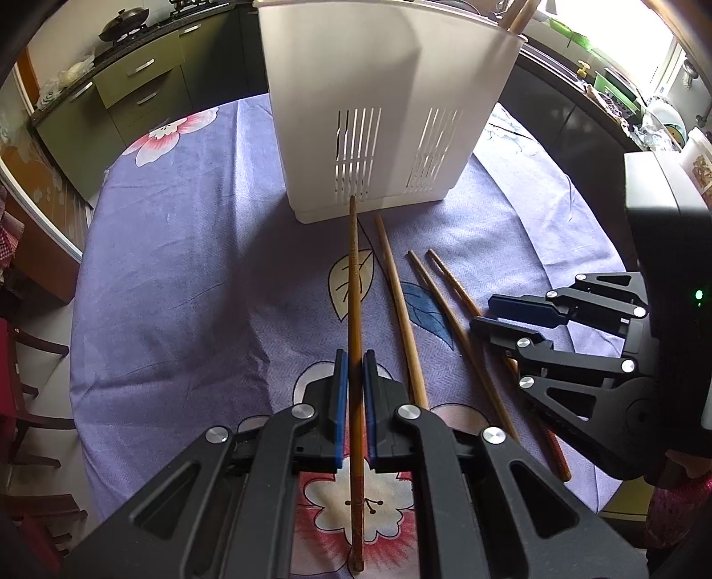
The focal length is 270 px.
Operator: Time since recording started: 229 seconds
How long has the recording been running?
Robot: 229 seconds
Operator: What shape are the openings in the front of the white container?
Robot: They are long, narrow vertical slots.
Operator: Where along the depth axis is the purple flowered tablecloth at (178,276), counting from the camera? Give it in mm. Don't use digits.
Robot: one hundred seventy-seven millimetres
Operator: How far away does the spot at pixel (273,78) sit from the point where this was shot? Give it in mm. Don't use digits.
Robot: ninety-one millimetres
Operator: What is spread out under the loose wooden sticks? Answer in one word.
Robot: Tablecloth
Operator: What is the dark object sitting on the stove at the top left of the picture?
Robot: It is a black cooking pan.
